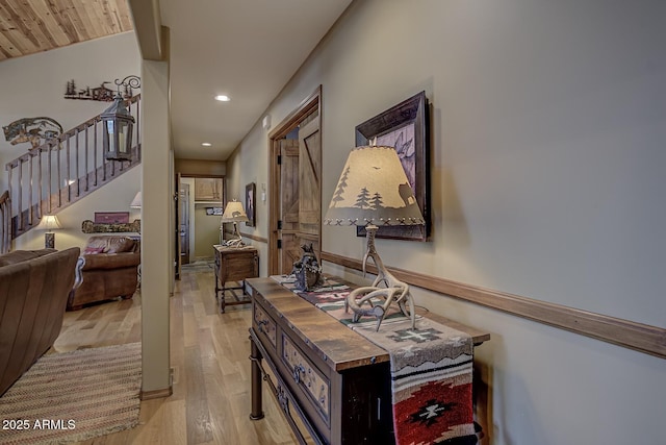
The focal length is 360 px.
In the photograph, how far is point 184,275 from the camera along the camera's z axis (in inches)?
293

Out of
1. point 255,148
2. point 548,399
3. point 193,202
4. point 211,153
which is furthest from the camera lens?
point 193,202

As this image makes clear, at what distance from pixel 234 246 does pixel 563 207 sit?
433cm

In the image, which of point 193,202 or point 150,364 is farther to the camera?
point 193,202

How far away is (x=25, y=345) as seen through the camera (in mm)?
2576

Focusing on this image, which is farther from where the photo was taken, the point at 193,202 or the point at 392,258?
the point at 193,202

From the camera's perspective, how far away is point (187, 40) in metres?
2.65

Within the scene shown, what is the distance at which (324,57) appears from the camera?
262cm

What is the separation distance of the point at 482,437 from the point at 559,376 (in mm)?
407

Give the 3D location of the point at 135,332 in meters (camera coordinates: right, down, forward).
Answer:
(-2.06, 1.15, 3.74)

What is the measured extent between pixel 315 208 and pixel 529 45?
236cm

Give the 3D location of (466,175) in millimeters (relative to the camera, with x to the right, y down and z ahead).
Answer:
(489, -171, 1305)

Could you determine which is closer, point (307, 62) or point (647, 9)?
point (647, 9)

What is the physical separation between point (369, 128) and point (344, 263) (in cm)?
86

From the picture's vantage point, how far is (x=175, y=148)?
6.79m

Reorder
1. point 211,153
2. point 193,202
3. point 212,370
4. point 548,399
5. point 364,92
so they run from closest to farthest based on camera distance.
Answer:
point 548,399 < point 364,92 < point 212,370 < point 211,153 < point 193,202

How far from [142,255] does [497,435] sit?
2.23 meters

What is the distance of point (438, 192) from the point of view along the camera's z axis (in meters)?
1.45

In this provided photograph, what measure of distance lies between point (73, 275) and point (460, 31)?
12.2ft

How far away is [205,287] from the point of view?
616cm

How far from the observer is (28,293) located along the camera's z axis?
238 cm

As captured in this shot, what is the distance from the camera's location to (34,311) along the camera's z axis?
257cm

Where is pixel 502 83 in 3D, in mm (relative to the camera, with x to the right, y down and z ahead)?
(547, -447, 1154)
